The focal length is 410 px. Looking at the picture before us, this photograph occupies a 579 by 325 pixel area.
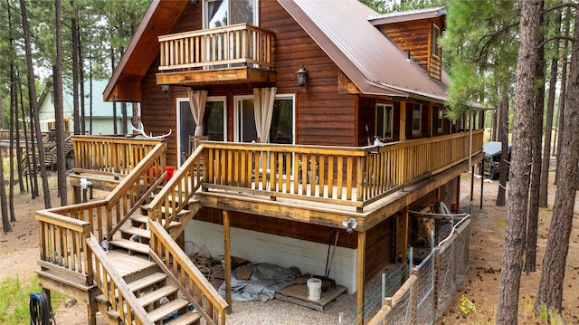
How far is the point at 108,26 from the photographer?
20.0m

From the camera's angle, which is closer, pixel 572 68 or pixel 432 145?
pixel 572 68

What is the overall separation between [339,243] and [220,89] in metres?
5.03

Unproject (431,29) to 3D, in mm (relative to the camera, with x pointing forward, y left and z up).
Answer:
(13008, -4443, 4173)

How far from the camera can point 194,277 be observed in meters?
6.45

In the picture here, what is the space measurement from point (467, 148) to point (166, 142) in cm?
1121

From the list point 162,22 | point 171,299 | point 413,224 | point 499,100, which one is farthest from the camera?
point 413,224

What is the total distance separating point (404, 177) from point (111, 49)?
64.8 feet

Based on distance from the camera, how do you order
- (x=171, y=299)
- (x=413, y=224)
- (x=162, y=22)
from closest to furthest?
(x=171, y=299), (x=162, y=22), (x=413, y=224)

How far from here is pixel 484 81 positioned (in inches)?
327

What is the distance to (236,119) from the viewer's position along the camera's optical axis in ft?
35.2

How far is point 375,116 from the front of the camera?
9898 millimetres

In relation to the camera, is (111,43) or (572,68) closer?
(572,68)

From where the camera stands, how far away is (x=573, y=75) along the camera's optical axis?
7.62 metres

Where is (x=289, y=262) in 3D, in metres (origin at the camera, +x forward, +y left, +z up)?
(10.16, -0.01, -2.46)

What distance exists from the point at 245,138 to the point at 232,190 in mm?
2889

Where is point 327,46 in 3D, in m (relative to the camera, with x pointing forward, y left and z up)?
(8.07, -0.75, 2.25)

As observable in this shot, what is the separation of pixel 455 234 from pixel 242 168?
4.76 m

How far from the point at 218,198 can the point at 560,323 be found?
6781 millimetres

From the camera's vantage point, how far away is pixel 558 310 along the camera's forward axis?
7.97 metres

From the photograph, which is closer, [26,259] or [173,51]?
[173,51]

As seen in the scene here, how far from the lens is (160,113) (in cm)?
1201

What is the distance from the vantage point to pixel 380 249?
422 inches
